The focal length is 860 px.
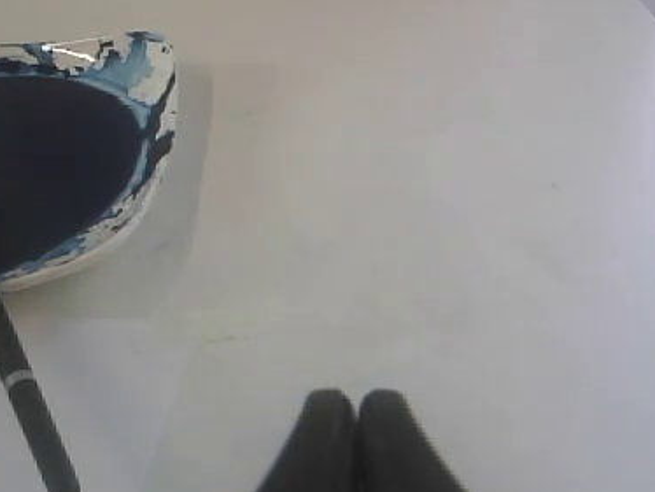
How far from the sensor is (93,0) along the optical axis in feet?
2.12

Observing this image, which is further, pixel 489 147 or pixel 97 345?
pixel 489 147

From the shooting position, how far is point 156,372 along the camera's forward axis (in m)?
0.34

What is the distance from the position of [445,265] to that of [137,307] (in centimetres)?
13.6

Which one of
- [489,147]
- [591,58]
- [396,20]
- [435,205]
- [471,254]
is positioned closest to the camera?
[471,254]

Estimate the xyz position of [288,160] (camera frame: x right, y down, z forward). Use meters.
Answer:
(-0.021, -0.046, 0.458)

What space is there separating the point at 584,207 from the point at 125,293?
218 mm

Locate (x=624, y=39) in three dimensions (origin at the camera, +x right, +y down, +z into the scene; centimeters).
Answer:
(19.1, -13.3, 55.3)

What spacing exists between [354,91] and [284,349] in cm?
21.7

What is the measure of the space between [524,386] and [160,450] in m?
0.14

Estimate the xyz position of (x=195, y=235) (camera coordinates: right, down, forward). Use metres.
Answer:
(-0.063, -0.005, 0.410)

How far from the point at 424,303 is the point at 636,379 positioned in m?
0.09

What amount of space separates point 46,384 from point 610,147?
301 mm

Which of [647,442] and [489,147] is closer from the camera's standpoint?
[647,442]

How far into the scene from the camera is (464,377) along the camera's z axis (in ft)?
1.09

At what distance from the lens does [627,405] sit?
317 mm

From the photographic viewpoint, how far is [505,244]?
39.4 cm

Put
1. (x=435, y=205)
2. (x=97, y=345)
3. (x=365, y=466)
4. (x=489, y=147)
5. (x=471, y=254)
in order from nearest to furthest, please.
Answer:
1. (x=365, y=466)
2. (x=97, y=345)
3. (x=471, y=254)
4. (x=435, y=205)
5. (x=489, y=147)

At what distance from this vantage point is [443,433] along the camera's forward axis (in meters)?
0.31

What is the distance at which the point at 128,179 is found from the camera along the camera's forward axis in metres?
0.43

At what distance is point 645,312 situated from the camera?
0.35 metres

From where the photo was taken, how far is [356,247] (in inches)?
15.64
